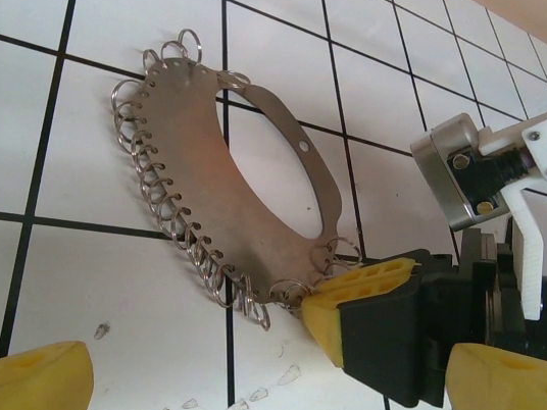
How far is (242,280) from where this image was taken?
0.220 m

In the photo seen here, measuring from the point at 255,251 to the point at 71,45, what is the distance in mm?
158

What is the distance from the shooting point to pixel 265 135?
275 mm

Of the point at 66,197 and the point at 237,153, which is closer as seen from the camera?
the point at 66,197

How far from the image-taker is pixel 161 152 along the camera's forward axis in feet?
0.737

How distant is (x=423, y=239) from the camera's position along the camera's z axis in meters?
0.312

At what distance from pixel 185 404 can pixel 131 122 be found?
0.496ft

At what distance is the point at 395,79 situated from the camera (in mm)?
385

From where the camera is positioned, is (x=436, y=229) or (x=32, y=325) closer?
(x=32, y=325)

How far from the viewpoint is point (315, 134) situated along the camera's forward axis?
30.0cm

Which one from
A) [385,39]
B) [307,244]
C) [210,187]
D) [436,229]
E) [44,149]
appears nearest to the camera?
[44,149]

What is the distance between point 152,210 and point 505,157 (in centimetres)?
16.2

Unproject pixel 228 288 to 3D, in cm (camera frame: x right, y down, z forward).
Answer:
(-2.5, 4.5, 21.6)

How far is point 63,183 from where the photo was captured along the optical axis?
19.6 cm

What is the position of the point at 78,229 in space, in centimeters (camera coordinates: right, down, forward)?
(-9.4, 1.2, 19.0)

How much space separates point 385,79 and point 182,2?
0.630 feet

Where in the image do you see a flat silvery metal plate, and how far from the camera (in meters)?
[184, 162], 0.230 meters

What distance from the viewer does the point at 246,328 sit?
0.696ft
